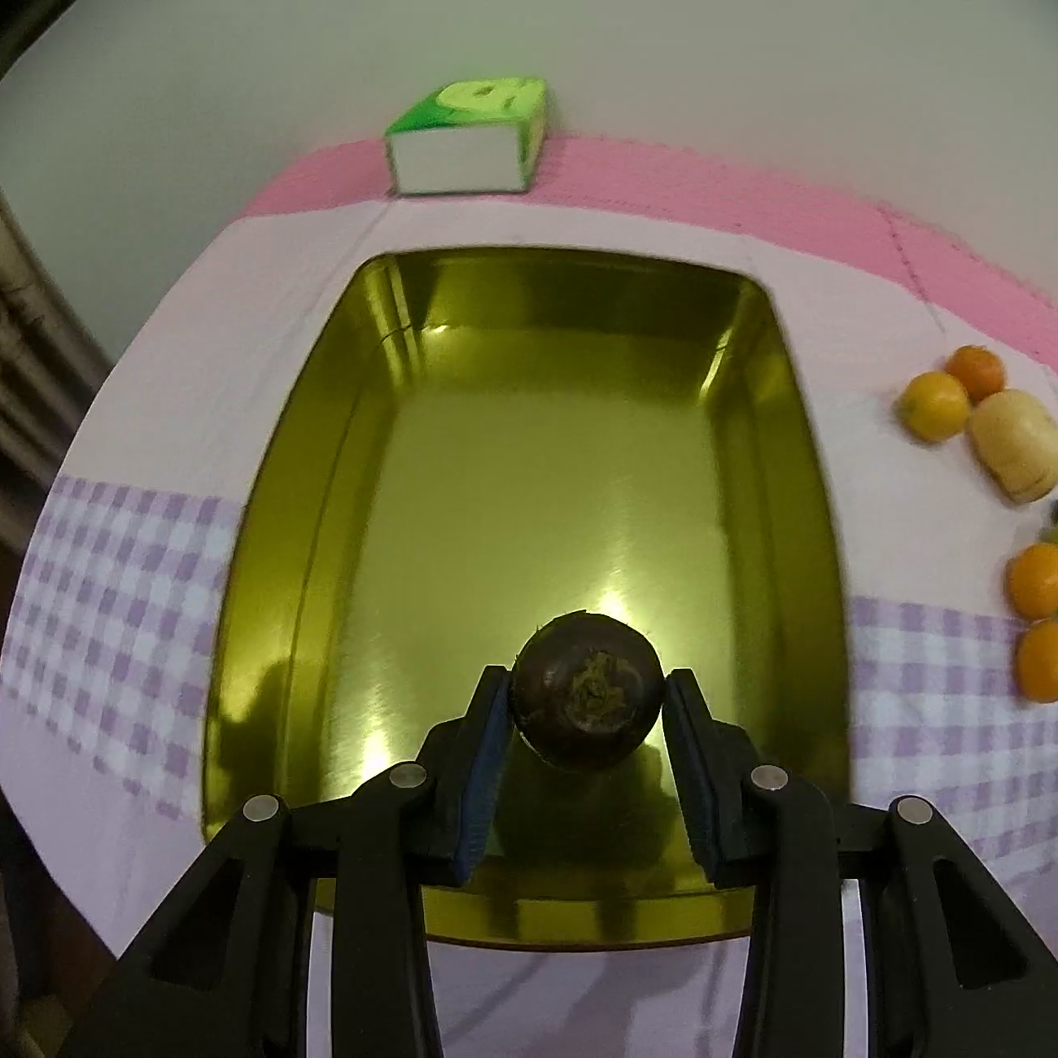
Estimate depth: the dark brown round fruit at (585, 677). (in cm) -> About 10.7 cm.
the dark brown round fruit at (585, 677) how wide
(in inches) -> About 1.4 in, judging by the image.
